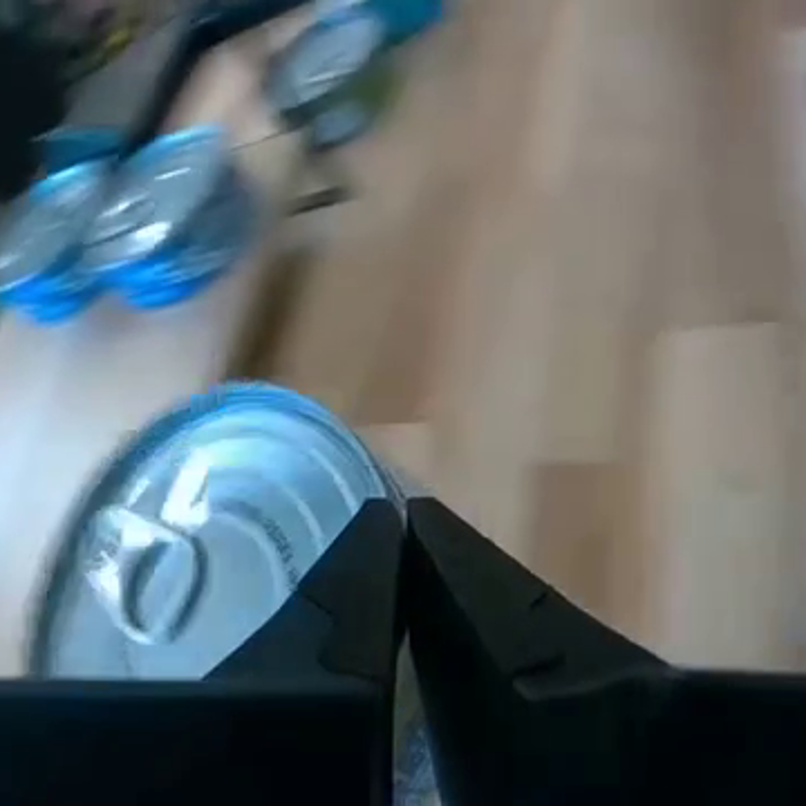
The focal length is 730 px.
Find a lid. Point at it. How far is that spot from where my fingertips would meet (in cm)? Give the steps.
Where the fingertips would meet: at (405, 536), depth ≈ 11.0 cm
Lid: at (166, 180), depth ≈ 34.3 cm
Ahead = object depth - fingertip depth = 34.3 - 11.0 = 23.3 cm
Right of the fingertips ≈ -9.1 cm
Down from the fingertips ≈ -12.8 cm
Total distance = sqrt(ahead^2 + right^2 + down^2) = sqrt(23.3^2 + (-9.1)^2 + (-12.8)^2) = 28.1 cm
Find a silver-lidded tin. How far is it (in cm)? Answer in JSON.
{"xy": [231, 491], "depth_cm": 13.6}
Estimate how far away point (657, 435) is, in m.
0.236
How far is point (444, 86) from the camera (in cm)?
40.6
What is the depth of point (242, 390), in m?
0.144
